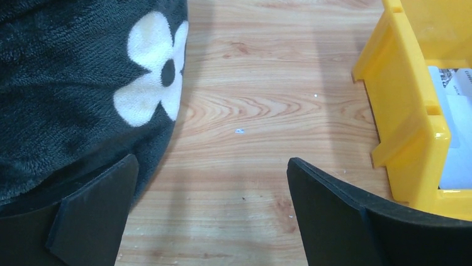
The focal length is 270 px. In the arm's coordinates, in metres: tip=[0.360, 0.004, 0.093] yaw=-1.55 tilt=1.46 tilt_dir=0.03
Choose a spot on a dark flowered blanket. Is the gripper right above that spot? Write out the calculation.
Dark flowered blanket: pixel (61, 42)
Spot straight below the gripper: (220, 206)
Error right in the image ≈ -0.069 m
Error up in the image ≈ 0.040 m
Image right, in the arm's axes = (cos(yaw), sin(yaw)) = (cos(-1.55), sin(-1.55)) = (0.021, -1.000)
Image up, in the arm's axes = (-sin(yaw), cos(yaw)) = (1.000, 0.021)
Move = error right × image right + error up × image up = -0.069 × (0.021, -1.000) + 0.040 × (1.000, 0.021) = (0.039, 0.070) m
Target = tip + move = (0.360, 0.004) + (0.039, 0.070) = (0.399, 0.074) m
Distance to move = √(0.039² + 0.070²) = 0.080 m
Lined up (within 0.02 m)? 0.080 ≥ 0.02, so no
